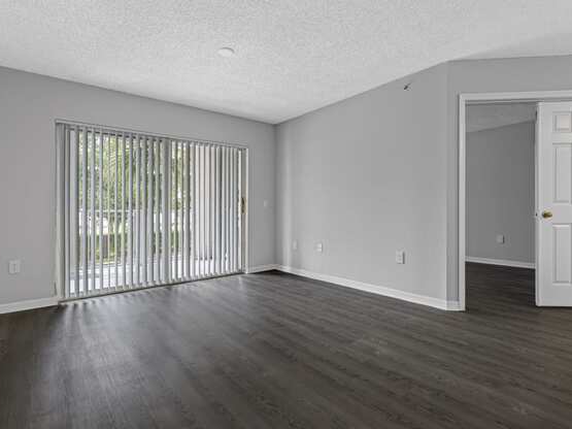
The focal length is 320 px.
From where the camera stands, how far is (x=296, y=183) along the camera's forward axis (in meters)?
5.23

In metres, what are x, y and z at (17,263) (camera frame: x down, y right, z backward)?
(0.51, -2.81, -3.35)

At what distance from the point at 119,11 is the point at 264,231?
145 inches

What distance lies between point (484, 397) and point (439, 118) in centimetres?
263

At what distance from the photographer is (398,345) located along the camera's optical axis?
2.44 meters

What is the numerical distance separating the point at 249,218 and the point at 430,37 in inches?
138

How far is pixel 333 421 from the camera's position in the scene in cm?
157

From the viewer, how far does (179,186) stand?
4.53m

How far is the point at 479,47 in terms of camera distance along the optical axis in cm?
302

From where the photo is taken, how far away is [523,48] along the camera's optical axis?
306cm

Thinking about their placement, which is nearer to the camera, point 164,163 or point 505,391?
point 505,391

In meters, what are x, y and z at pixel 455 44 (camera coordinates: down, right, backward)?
(-1.56, 1.55, -2.95)

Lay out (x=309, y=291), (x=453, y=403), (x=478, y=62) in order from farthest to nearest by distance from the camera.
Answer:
1. (x=309, y=291)
2. (x=478, y=62)
3. (x=453, y=403)

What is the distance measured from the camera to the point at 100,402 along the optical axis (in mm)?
1733

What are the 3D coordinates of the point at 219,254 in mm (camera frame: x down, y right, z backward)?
(615, -1039, -4978)

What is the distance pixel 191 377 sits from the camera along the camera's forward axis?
1.98m

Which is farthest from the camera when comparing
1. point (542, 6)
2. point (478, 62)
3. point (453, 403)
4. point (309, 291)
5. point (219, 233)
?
point (219, 233)

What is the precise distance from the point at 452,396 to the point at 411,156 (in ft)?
8.30

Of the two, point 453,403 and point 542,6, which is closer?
point 453,403

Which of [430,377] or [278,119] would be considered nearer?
[430,377]

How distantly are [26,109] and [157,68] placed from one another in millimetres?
1466

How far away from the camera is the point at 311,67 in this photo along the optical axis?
338 cm

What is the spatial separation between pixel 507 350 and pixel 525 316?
1021 mm
